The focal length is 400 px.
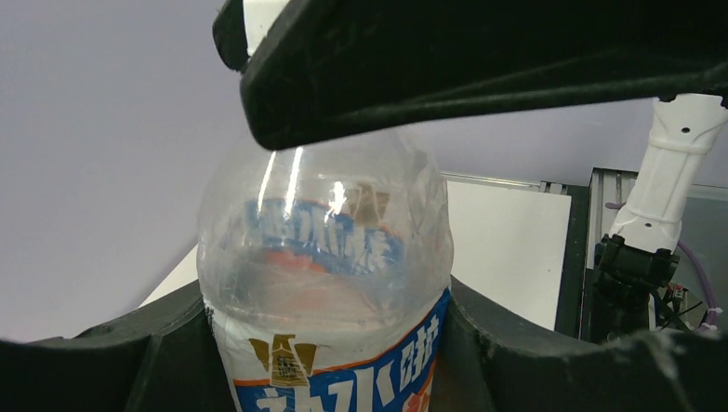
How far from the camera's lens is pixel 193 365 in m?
0.08

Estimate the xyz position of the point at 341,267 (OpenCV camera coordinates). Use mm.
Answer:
(-5, 12, 80)

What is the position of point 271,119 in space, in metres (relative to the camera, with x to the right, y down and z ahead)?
(-0.014, -0.013, 0.061)

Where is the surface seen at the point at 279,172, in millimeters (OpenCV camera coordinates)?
(-17, -7, 82)

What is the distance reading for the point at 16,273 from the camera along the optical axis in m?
0.56

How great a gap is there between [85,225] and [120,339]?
0.71 m

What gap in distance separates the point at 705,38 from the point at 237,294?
0.09 meters

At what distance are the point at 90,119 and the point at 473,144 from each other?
0.72 meters

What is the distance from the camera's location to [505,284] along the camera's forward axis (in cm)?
65.6

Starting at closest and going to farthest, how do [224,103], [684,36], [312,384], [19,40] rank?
[684,36], [312,384], [19,40], [224,103]

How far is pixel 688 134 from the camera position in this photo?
0.39m

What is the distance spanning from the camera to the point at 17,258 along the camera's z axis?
1.827 ft

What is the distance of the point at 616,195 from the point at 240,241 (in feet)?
2.76

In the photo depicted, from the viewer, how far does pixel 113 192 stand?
2.220 feet

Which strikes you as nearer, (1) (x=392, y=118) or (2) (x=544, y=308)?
(1) (x=392, y=118)

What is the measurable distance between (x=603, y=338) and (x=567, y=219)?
248 millimetres

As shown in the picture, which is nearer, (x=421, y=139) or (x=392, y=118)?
(x=392, y=118)

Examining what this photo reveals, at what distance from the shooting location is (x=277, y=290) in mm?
79

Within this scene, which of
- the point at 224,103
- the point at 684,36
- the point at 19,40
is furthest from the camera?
the point at 224,103

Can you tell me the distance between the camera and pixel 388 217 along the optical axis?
3.29 inches

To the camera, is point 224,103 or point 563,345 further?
point 224,103

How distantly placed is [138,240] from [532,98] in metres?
0.81

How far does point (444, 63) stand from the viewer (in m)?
0.06
